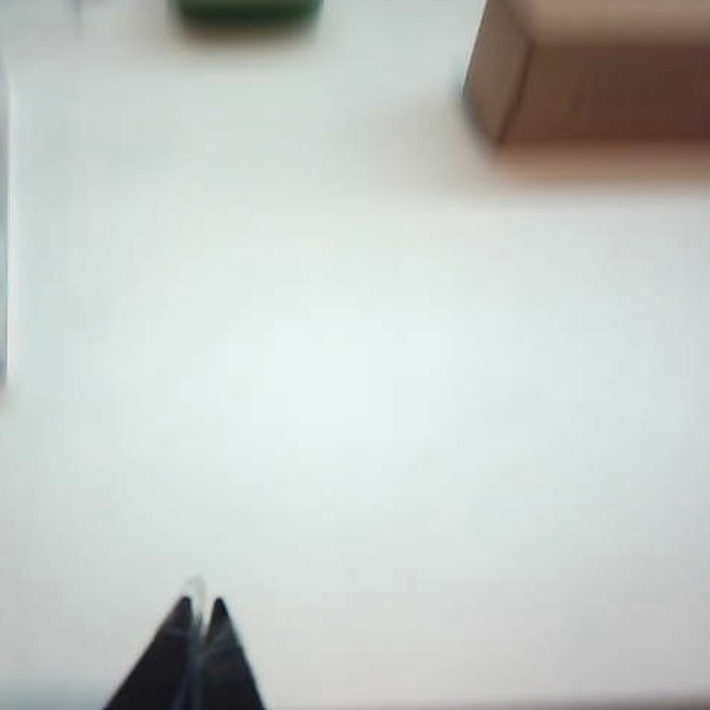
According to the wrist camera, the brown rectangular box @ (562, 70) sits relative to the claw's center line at 46 millimeters up.
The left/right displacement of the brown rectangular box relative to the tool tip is 138 millimeters right.
